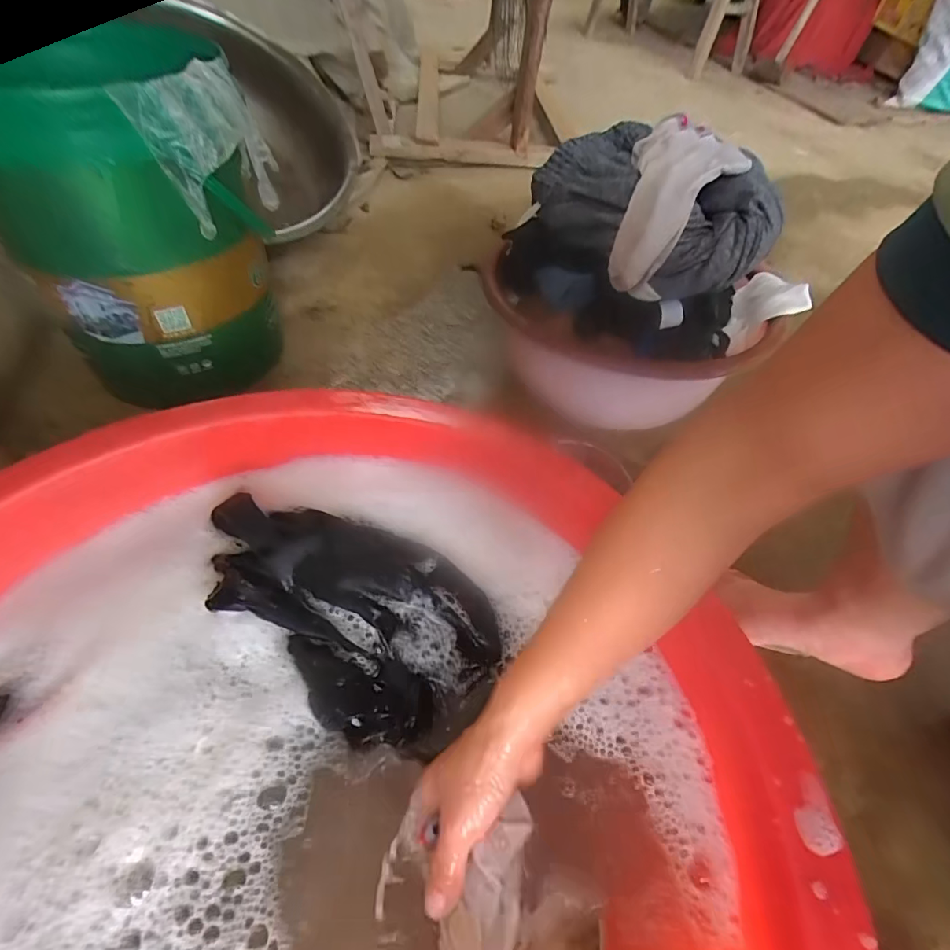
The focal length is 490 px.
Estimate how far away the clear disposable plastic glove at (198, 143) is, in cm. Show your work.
Edges: (137, 81), (213, 239)
Physical span ≈ 17.3 cm
Span in pixels = √((213 - 137)² + (239 - 81)²) = 175 px
Depth = focal length × physical span / span in pixels = 490 × 17.3 / 175 = 48.4 cm
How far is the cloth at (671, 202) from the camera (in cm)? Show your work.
Edges: (716, 134), (610, 284)
Physical span ≈ 19.9 cm
Span in pixels = √((716 - 610)² + (284 - 134)²) = 184 px
Depth = focal length × physical span / span in pixels = 490 × 19.9 / 184 = 53.0 cm
